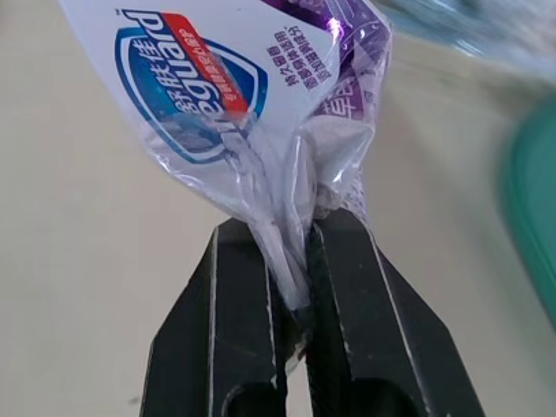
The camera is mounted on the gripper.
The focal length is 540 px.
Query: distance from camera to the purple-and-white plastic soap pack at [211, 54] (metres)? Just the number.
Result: 0.112
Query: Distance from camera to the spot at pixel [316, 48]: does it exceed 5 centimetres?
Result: Yes.
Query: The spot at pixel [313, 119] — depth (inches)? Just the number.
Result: 3.9
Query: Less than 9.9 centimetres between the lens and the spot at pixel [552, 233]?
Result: No.
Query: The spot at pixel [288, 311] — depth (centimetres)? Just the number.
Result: 7.4
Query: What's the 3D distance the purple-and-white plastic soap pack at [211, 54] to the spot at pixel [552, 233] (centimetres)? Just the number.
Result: 19.5
